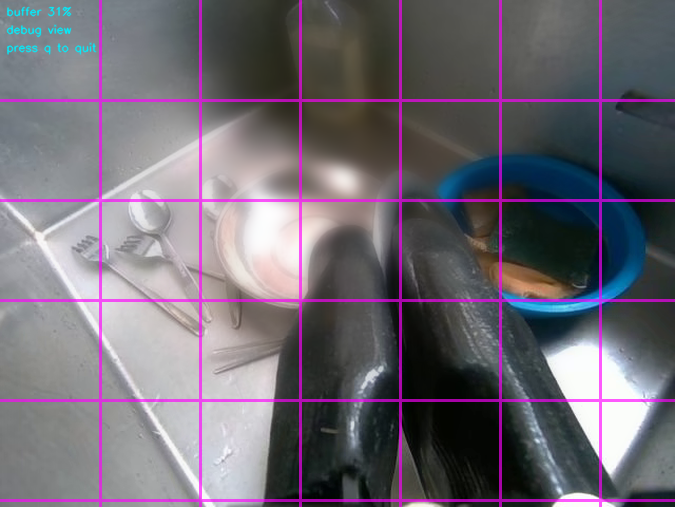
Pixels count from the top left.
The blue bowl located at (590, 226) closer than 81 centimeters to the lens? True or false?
True.

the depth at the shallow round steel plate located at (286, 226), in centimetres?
40.7

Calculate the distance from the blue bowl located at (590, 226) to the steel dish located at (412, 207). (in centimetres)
30.4

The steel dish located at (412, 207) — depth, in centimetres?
11.0

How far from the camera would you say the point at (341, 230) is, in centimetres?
8.2

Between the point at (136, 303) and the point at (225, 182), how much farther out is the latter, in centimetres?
8.0

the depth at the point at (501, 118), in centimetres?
38.6

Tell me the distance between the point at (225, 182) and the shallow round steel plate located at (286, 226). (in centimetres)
10.0

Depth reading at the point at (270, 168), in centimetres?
46.8

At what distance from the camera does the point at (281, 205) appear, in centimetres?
41.6

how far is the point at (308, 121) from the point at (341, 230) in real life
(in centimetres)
46.5

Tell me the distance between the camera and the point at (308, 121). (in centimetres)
52.1

